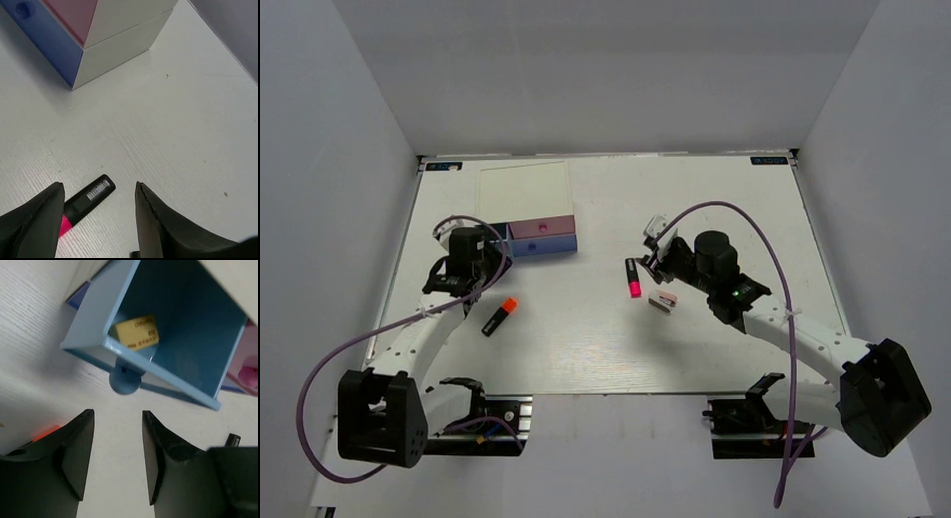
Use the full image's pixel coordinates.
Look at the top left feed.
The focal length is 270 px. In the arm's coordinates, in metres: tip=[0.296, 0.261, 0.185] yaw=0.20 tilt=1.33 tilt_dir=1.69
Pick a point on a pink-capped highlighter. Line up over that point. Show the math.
Pink-capped highlighter: pixel (86, 198)
Where the gripper would land: (58, 235)
Offset right in the image ≈ 0.027 m
Offset up in the image ≈ 0.041 m
Image right, in the arm's axes = (cos(yaw), sin(yaw)) = (cos(0.20), sin(0.20)) = (0.980, 0.199)
Image up, in the arm's axes = (-sin(yaw), cos(yaw)) = (-0.199, 0.980)
Move = offset right * image right + offset up * image up = 0.027 * (0.980, 0.199) + 0.041 * (-0.199, 0.980) = (0.018, 0.046) m
Target = tip + move = (0.296, 0.261) + (0.018, 0.046) = (0.314, 0.307) m
Length of the move = sqrt(0.018^2 + 0.046^2) = 0.049 m
Lined up before moving (within 0.02 m)? 0.049 >= 0.02, so no
